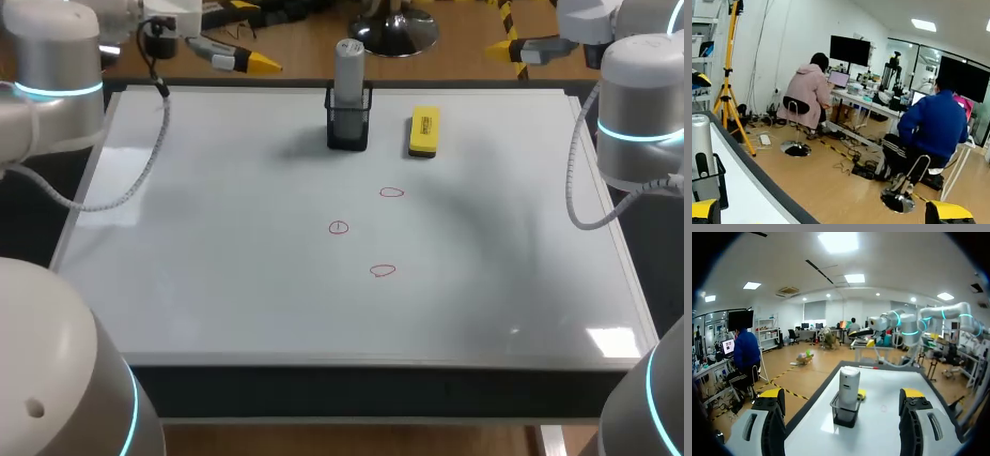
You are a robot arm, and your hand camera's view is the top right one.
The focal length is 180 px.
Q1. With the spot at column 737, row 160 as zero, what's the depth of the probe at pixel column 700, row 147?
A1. -0.20 metres, approximately.

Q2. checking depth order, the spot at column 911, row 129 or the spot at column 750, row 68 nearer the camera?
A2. It's the spot at column 911, row 129.

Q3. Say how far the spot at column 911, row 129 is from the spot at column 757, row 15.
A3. 2.53 metres or so.

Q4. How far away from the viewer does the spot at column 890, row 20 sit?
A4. The camera is 4.60 metres from the spot at column 890, row 20.

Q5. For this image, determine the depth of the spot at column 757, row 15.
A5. Somewhere near 2.25 metres.

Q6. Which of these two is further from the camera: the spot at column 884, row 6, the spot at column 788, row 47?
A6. I'd go with the spot at column 884, row 6.

